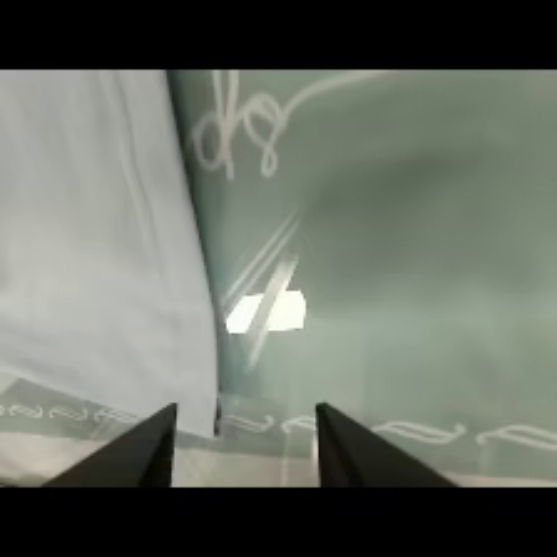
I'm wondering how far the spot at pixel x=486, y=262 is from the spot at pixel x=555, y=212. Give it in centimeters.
2.3 cm
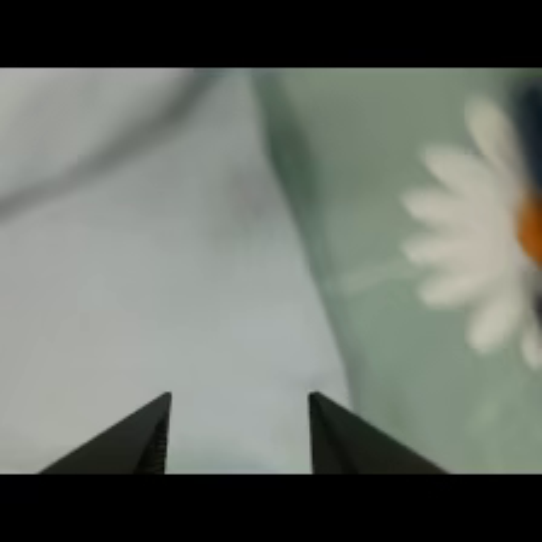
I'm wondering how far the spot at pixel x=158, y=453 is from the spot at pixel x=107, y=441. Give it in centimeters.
2.9 cm
